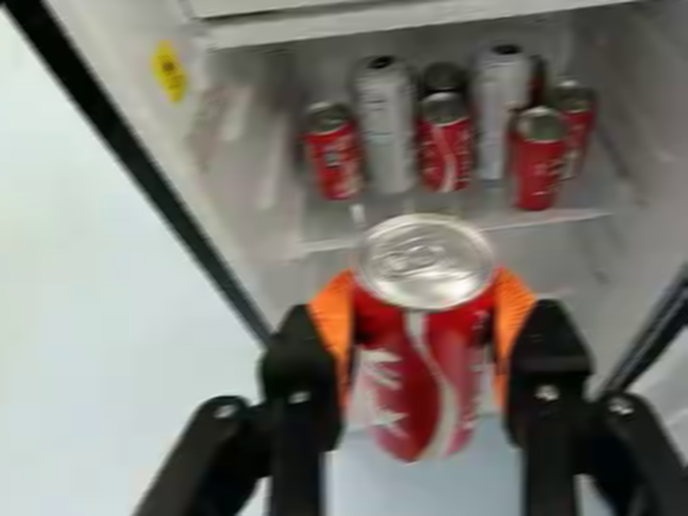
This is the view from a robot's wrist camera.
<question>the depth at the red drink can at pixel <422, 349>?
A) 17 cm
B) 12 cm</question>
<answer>A</answer>
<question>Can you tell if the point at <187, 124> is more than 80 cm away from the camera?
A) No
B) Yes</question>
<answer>A</answer>
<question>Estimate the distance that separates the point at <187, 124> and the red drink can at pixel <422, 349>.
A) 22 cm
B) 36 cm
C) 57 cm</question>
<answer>A</answer>
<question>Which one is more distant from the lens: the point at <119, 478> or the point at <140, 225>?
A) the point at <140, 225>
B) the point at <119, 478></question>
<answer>A</answer>
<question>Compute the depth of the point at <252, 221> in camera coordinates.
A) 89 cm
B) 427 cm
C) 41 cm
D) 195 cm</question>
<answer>C</answer>
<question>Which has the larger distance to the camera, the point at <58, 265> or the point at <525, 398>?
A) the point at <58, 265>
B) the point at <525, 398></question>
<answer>A</answer>
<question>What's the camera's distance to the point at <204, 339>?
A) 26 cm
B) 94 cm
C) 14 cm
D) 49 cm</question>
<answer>B</answer>
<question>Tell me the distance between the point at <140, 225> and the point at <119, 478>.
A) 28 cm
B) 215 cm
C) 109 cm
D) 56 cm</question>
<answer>D</answer>
